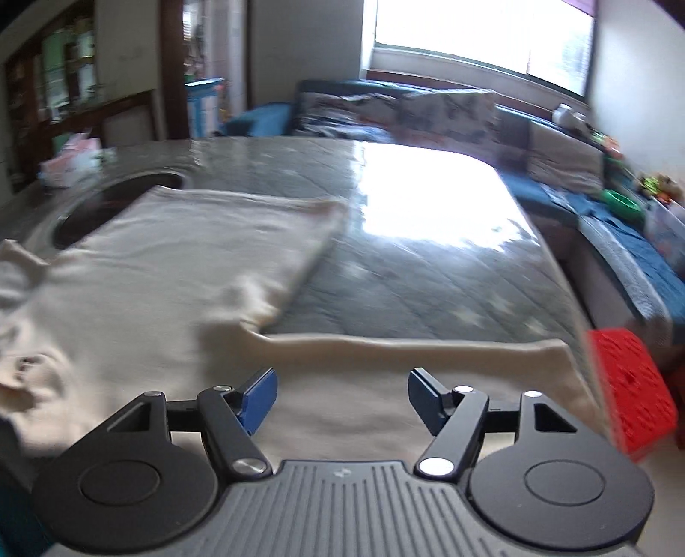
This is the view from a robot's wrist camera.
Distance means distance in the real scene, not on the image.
distance from the spot at (177, 135) to the spot at (591, 339):
10 ft
farther target (the spot at (110, 323), the spot at (138, 125)):
the spot at (138, 125)
the spot at (259, 117) distance to camera:
5 ft
